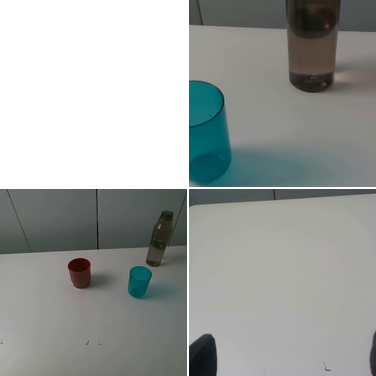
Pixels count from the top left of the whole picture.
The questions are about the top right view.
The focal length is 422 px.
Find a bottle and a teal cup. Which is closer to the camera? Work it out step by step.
Bottle: at (313, 36), depth ≈ 51.2 cm
Teal cup: at (194, 130), depth ≈ 39.4 cm
Compare the depths: 39.4 < 51.2
Answer: teal cup
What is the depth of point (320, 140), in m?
0.513
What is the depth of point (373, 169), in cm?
48.3
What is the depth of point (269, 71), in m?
0.602
